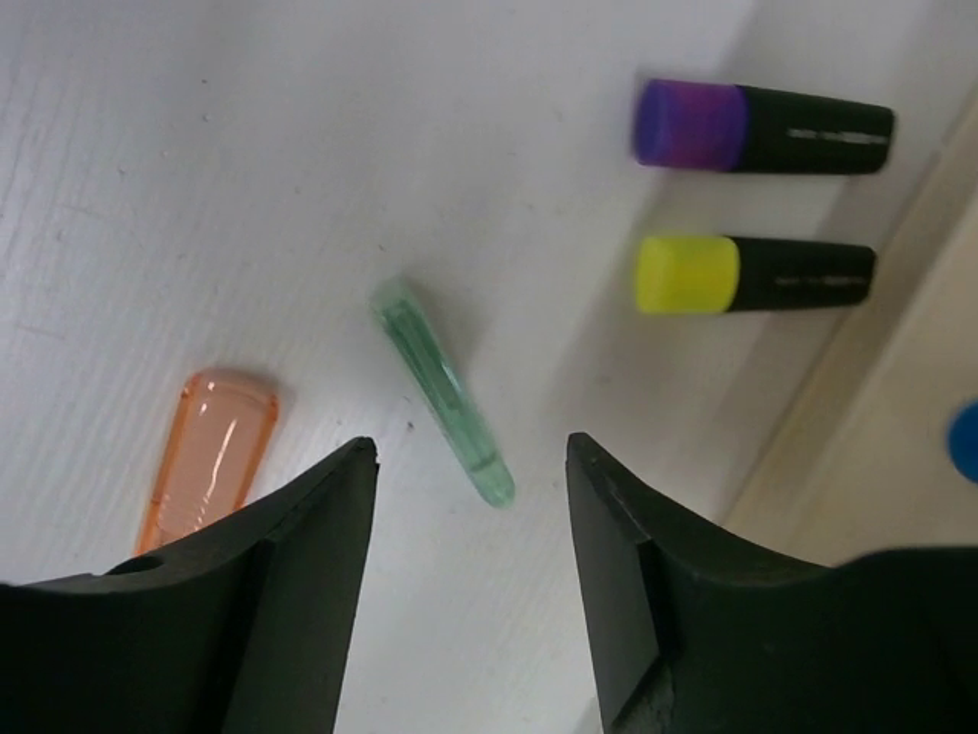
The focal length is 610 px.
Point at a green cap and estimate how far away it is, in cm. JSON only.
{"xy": [443, 390], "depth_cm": 19.6}
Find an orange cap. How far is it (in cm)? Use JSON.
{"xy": [208, 459], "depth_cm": 17.3}
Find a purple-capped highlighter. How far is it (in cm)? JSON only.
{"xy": [763, 129], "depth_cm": 19.6}
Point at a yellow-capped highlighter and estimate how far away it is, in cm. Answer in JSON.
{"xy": [757, 272], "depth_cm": 21.2}
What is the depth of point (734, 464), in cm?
25.6
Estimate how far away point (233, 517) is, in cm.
9.6
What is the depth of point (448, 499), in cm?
21.5
